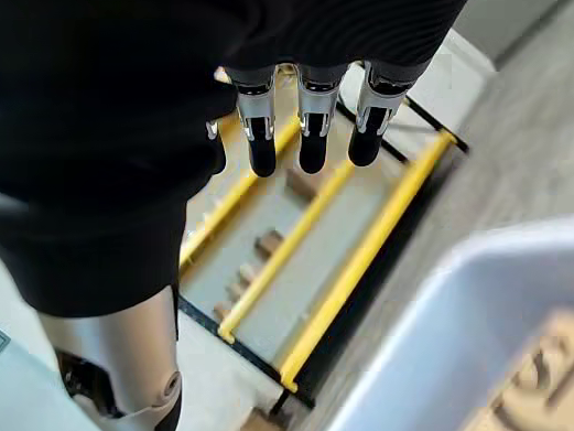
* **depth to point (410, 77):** 119 mm.
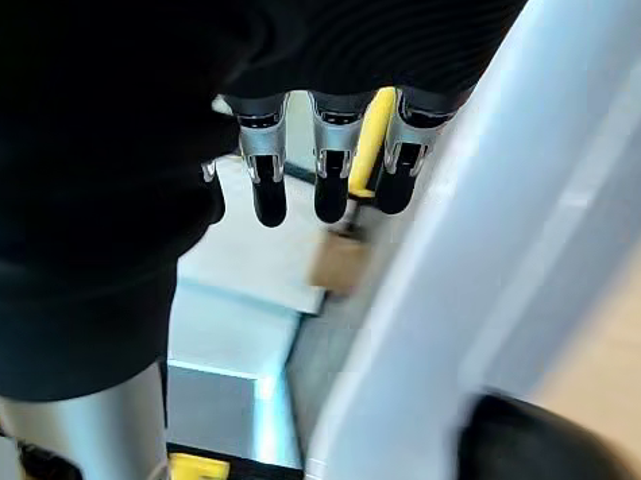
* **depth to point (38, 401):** 74 mm.
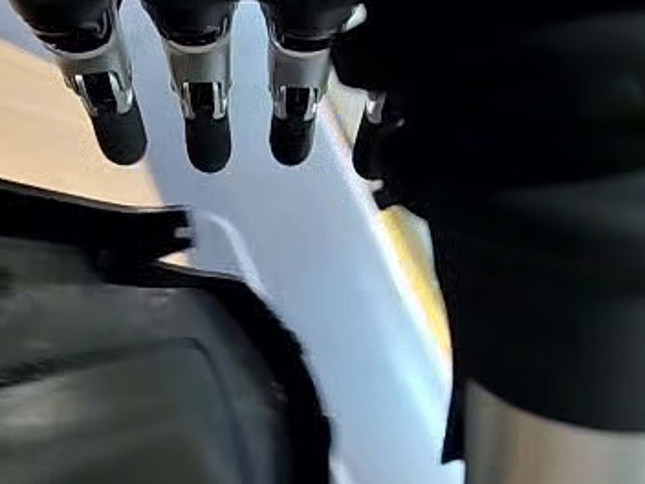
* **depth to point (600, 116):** 68 mm.
